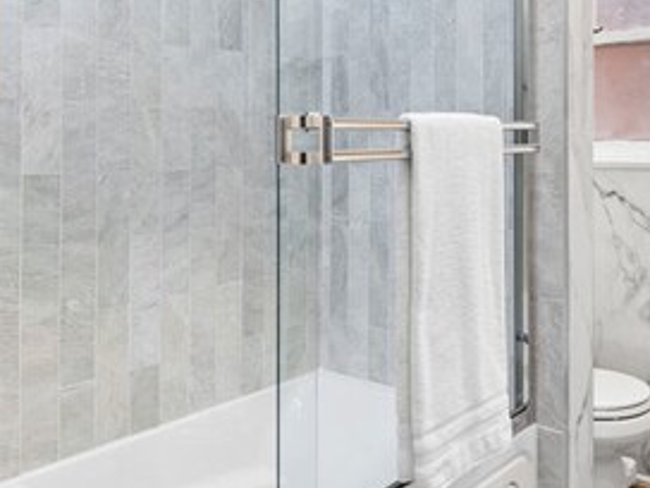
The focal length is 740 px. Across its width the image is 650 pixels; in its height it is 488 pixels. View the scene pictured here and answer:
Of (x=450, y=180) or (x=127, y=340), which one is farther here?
(x=127, y=340)

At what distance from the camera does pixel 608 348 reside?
259 centimetres

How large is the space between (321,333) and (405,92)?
0.52 meters

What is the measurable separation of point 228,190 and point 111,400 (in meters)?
0.62

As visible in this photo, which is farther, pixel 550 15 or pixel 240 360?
pixel 240 360

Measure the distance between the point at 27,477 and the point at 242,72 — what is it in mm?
1133

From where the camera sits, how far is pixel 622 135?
255cm

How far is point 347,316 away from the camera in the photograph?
5.06 feet

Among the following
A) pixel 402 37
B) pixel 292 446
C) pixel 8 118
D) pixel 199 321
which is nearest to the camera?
pixel 292 446

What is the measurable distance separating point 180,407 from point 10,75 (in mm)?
977

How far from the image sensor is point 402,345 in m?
1.40

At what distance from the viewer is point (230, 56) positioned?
218 cm

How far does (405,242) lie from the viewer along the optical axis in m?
1.37

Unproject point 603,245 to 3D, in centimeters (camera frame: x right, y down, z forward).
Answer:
(100, 1, 256)

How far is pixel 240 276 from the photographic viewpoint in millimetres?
2315

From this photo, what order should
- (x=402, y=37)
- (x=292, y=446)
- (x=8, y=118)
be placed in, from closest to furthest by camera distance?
(x=292, y=446), (x=402, y=37), (x=8, y=118)

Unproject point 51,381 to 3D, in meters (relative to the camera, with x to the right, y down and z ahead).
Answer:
(-0.64, 0.32, 2.04)

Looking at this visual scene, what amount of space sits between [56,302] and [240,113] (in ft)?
2.22

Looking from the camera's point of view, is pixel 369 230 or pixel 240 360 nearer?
pixel 369 230

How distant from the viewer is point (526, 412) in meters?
1.78

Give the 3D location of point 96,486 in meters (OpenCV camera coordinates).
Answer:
(-0.54, 0.59, 2.09)

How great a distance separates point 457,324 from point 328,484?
14.2 inches

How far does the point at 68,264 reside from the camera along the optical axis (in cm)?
203
